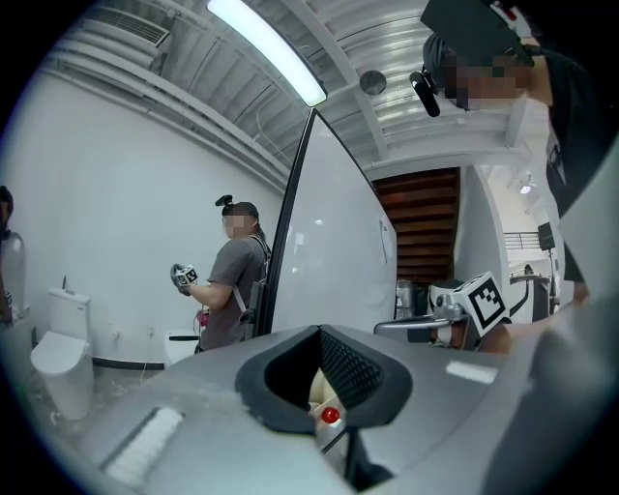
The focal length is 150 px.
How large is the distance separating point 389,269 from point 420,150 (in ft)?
4.99

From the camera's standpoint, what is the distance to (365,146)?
5.091 feet

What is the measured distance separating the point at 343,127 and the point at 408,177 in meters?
1.07

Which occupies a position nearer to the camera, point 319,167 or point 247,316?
point 247,316

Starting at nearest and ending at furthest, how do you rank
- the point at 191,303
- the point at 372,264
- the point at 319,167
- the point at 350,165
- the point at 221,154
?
the point at 319,167
the point at 350,165
the point at 372,264
the point at 191,303
the point at 221,154

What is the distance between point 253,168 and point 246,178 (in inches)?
7.33

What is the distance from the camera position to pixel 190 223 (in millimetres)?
1273

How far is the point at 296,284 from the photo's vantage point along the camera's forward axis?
0.957 feet

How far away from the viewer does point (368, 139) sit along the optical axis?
1.45m

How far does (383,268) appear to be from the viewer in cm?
79.7

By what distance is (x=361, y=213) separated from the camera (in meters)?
0.58

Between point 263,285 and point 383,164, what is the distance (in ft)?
6.14

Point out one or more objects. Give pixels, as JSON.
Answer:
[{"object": "grey shirt", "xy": [227, 324]}]

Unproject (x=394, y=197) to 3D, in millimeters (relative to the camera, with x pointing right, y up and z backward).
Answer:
(1185, 757, -1908)

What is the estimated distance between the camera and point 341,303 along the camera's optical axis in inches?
16.78

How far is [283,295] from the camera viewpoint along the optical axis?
26.6cm

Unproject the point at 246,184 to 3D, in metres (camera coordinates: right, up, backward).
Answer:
(-0.917, 0.899, -1.808)

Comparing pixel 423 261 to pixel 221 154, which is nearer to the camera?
pixel 221 154
